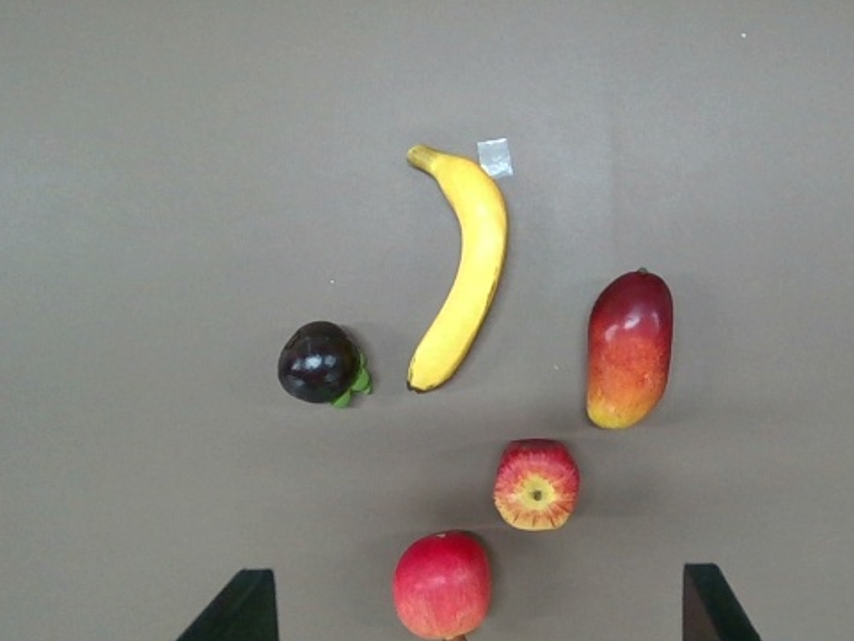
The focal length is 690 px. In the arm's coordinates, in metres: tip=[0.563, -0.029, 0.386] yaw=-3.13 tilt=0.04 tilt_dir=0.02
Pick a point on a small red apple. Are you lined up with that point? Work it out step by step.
Small red apple: pixel (535, 483)
Spot straight below the gripper: (532, 356)
Offset right in the picture ≈ 0.002 m
Offset up in the picture ≈ -0.086 m
Picture right, in the arm's axes = (cos(yaw), sin(yaw)) = (cos(-3.13), sin(-3.13)) = (-1.000, -0.012)
Picture up, in the arm's axes = (-sin(yaw), cos(yaw)) = (0.012, -1.000)
Move = offset right × picture right + offset up × picture up = 0.002 × (-1.000, -0.012) + (-0.086) × (0.012, -1.000) = (-0.003, 0.086) m
New position = tip + move = (0.563, -0.029) + (-0.003, 0.086) = (0.560, 0.057) m
Length of the move = √((-0.003)² + 0.086²) = 0.086 m
Lined up (within 0.02 m)? 0.086 ≥ 0.02, so no
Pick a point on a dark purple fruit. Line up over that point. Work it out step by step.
Dark purple fruit: pixel (322, 368)
Spot straight below the gripper: (532, 356)
Offset right in the picture ≈ -0.154 m
Offset up in the picture ≈ 0.000 m
Picture right, in the arm's axes = (cos(yaw), sin(yaw)) = (cos(-3.13), sin(-3.13)) = (-1.000, -0.012)
Picture up, in the arm's axes = (-sin(yaw), cos(yaw)) = (0.012, -1.000)
Move = offset right × picture right + offset up × picture up = -0.154 × (-1.000, -0.012) + 0.000 × (0.012, -1.000) = (0.154, 0.002) m
New position = tip + move = (0.563, -0.029) + (0.154, 0.002) = (0.717, -0.027) m
Length of the move = √(0.154² + 0.002²) = 0.154 m
Lined up already (within 0.02 m)? 0.154 ≥ 0.02, so no
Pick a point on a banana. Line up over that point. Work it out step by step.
Banana: pixel (473, 194)
Spot straight below the gripper: (532, 356)
Offset right in the picture ≈ -0.041 m
Offset up in the picture ≈ 0.125 m
Picture right, in the arm's axes = (cos(yaw), sin(yaw)) = (cos(-3.13), sin(-3.13)) = (-1.000, -0.012)
Picture up, in the arm's axes = (-sin(yaw), cos(yaw)) = (0.012, -1.000)
Move = offset right × picture right + offset up × picture up = -0.041 × (-1.000, -0.012) + 0.125 × (0.012, -1.000) = (0.043, -0.125) m
New position = tip + move = (0.563, -0.029) + (0.043, -0.125) = (0.606, -0.154) m
Length of the move = √(0.043² + (-0.125)²) = 0.132 m
Lined up already (within 0.02 m)? 0.132 ≥ 0.02, so no
